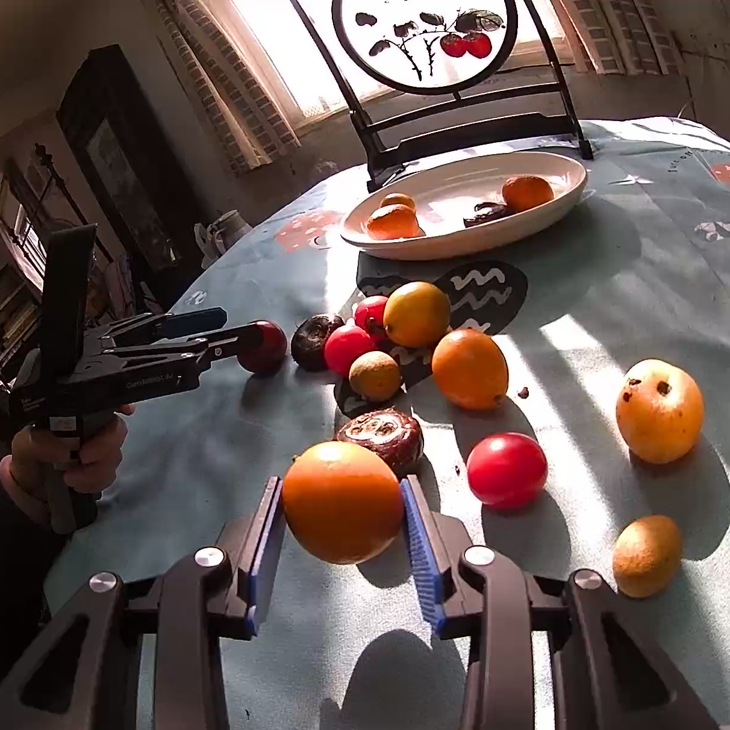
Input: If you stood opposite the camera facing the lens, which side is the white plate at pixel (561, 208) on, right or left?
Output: left
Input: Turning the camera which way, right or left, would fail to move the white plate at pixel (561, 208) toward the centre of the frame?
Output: left
